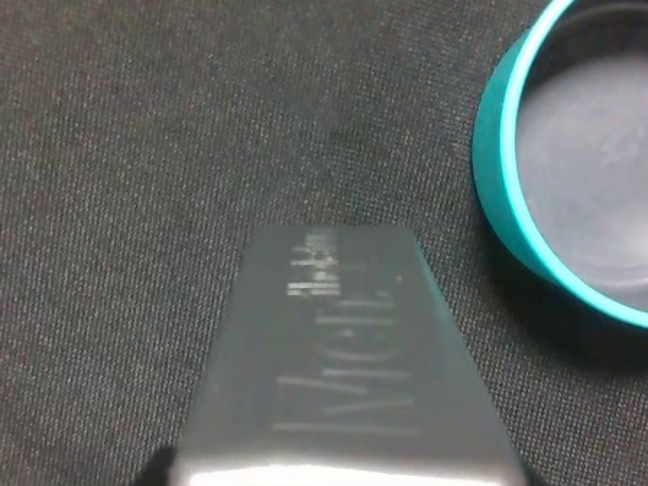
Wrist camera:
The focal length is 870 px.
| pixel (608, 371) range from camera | 31.7 centimeters |
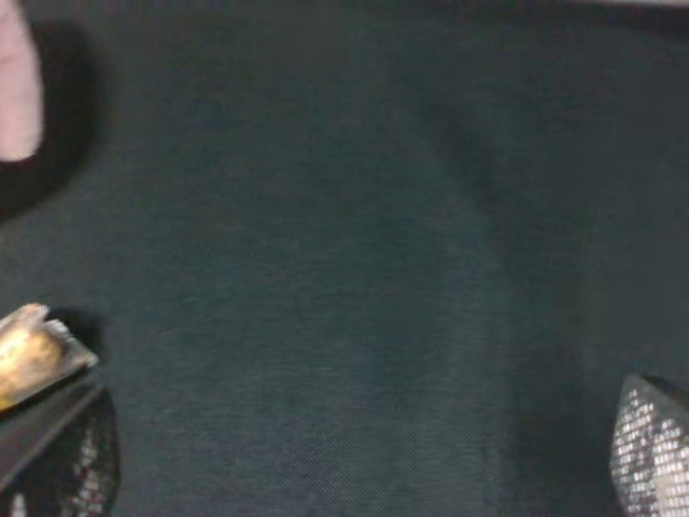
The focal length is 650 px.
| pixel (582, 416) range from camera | 38.3 centimeters |
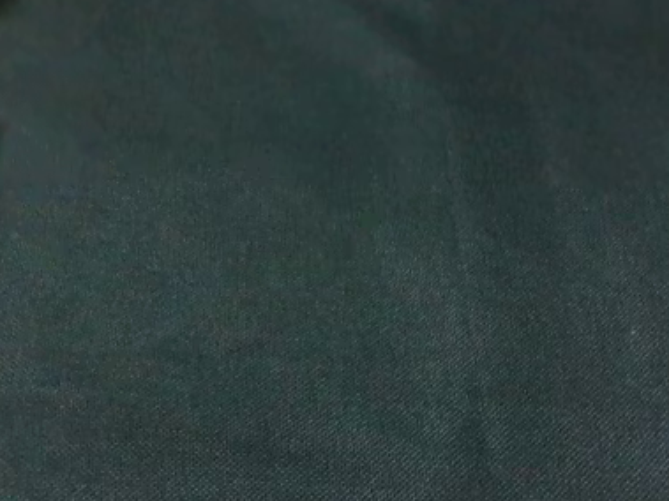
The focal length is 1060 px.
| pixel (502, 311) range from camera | 49.0 centimeters |
